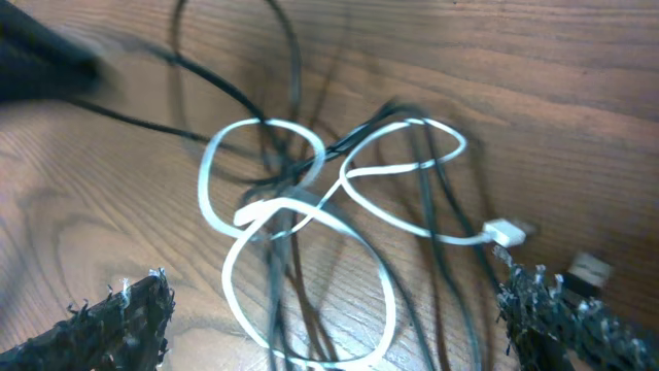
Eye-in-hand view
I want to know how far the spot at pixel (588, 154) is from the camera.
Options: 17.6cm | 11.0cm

17.6cm

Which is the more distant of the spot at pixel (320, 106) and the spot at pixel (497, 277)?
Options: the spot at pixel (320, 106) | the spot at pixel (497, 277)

the spot at pixel (320, 106)

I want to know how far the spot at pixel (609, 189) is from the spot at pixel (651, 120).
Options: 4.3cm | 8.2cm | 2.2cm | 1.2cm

4.3cm

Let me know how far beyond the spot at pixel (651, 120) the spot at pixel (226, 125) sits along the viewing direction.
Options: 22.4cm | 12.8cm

12.8cm

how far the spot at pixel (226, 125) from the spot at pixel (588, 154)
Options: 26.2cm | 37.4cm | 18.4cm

26.2cm

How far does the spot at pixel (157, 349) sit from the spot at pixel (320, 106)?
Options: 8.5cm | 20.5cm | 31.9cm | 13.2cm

20.5cm

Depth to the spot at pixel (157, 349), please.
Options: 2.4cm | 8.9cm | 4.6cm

8.9cm

